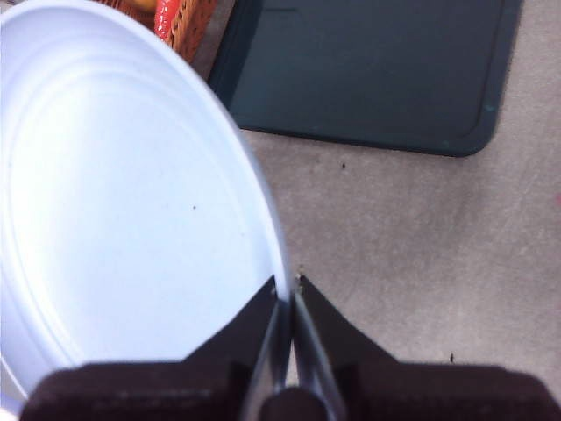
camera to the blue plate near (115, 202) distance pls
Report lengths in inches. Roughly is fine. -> 7 in
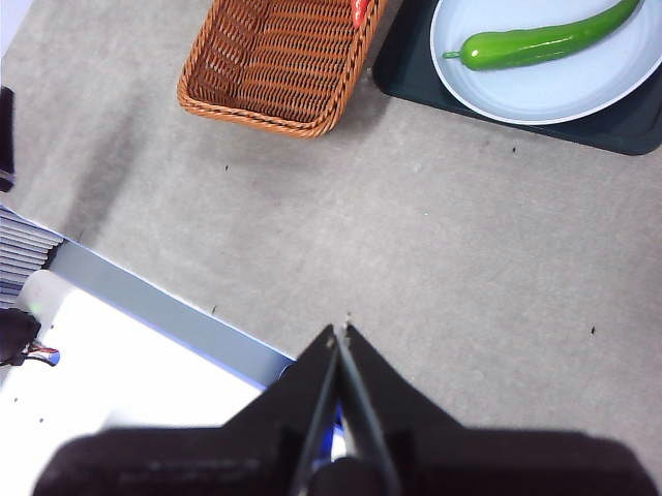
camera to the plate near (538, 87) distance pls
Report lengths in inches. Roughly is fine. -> 16 in
